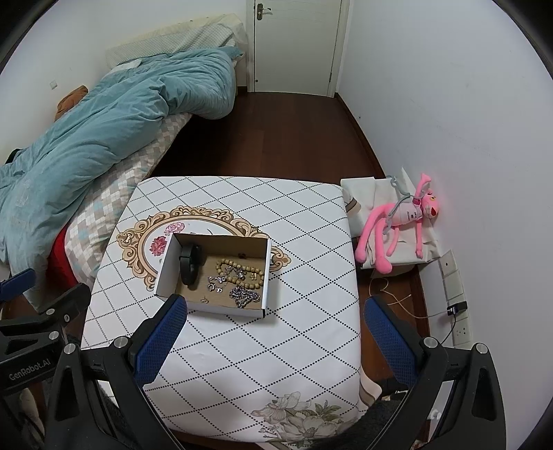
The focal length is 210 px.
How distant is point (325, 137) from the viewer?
1.45 metres

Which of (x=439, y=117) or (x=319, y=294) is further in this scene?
(x=439, y=117)

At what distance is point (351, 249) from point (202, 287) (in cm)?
31.0

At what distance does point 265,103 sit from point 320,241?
72.02 inches

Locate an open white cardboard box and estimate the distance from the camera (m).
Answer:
[266, 273], 0.320 m

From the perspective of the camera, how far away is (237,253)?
39.8 cm

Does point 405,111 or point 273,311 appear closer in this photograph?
point 273,311

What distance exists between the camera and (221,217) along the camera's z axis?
1.515ft

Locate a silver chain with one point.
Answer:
(244,296)

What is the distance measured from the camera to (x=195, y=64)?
92.3cm

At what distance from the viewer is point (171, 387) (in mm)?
266

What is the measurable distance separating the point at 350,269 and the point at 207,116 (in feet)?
3.52

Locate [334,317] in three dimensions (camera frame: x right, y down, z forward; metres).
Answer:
(0.106, 0.149, 0.352)

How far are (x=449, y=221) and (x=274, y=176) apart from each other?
3.020ft

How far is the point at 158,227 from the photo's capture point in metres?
0.44

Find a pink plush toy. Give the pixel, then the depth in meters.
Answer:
(401, 222), 0.742 meters

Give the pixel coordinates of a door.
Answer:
(294,45)

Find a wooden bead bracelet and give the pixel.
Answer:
(238,268)

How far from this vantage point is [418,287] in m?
0.77

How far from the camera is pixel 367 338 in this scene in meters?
0.74

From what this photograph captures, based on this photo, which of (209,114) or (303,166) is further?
(303,166)

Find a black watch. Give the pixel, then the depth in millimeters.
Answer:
(188,265), 347 millimeters

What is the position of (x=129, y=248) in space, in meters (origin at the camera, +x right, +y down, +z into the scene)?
(-0.337, 0.031, 0.407)
